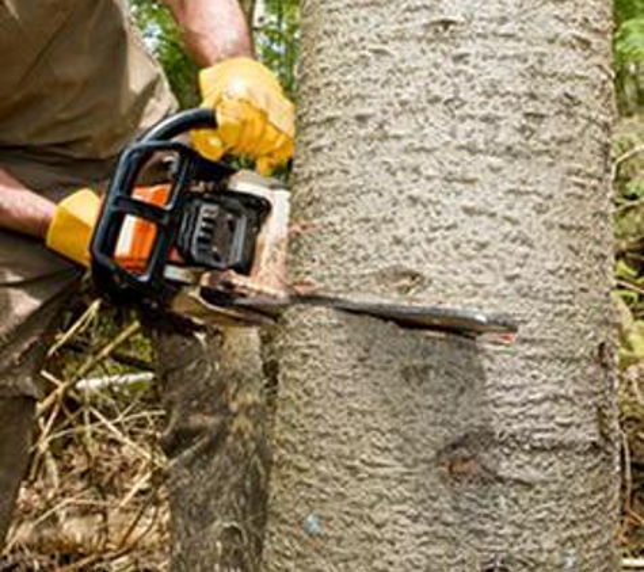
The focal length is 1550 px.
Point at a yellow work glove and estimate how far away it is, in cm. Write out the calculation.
Pixel: (247, 114)
Edges: (220, 64), (274, 167)
Size in pixels = sqrt((274 - 220)^2 + (167 - 64)^2) = 116 px
True size: about 13.0 cm
Distance = focal length * true size / size in pixels = 1550 * 13.0 / 116 = 173.7 cm
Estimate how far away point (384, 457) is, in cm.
131.8
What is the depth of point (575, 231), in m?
1.328
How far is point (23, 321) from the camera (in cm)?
211.7
